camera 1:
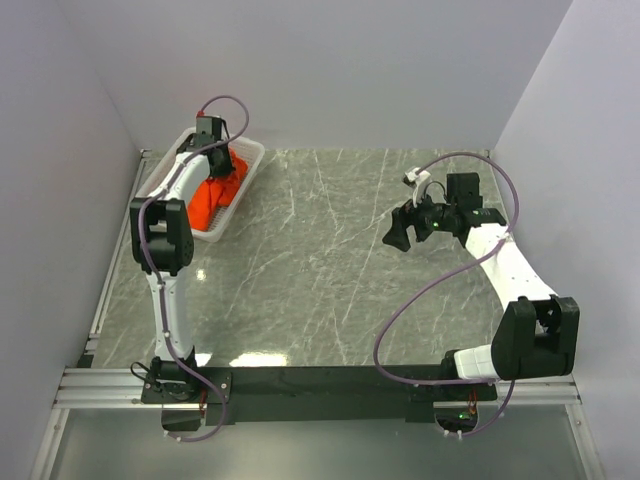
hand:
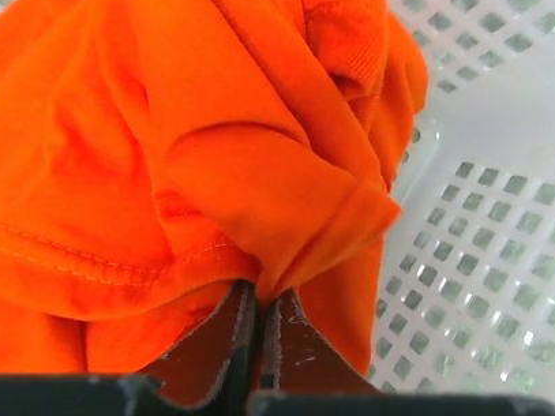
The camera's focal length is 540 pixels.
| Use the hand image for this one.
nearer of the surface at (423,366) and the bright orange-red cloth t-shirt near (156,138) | The bright orange-red cloth t-shirt near (156,138) |
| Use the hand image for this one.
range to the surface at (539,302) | 14.6 centimeters |
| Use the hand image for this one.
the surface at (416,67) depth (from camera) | 16.1 centimeters |
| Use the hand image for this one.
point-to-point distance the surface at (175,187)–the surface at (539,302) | 10.4 centimeters |
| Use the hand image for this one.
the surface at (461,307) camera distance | 17.1 centimeters |
